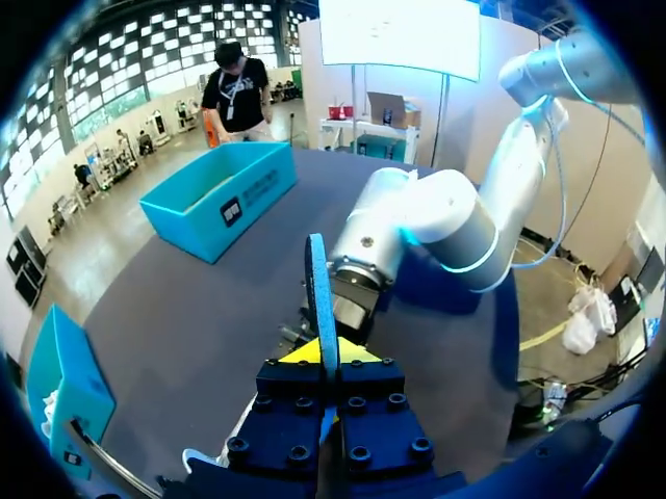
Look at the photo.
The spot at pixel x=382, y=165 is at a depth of 74.1 centimeters.
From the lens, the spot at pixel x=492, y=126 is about 117.8 centimeters away.
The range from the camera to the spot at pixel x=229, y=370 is 28.4 centimeters.
